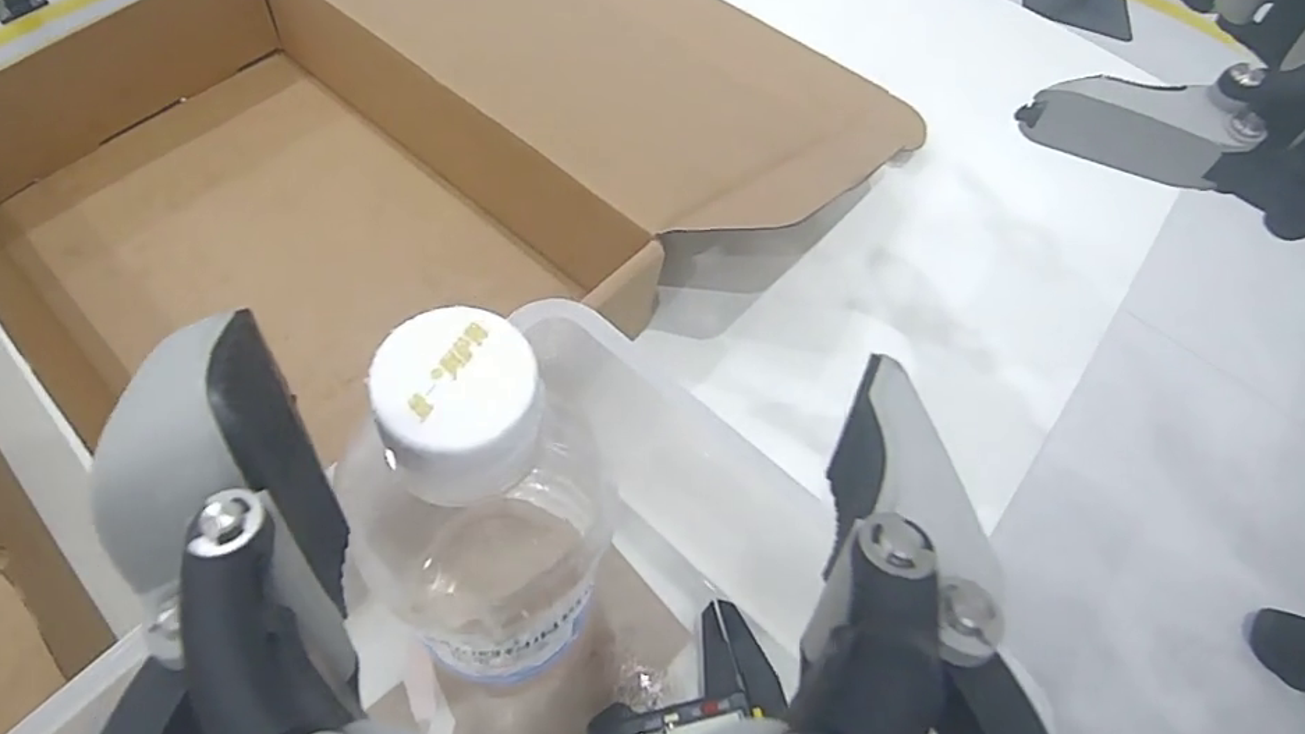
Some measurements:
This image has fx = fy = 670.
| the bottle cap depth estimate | 4 in |
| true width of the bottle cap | 1 in |
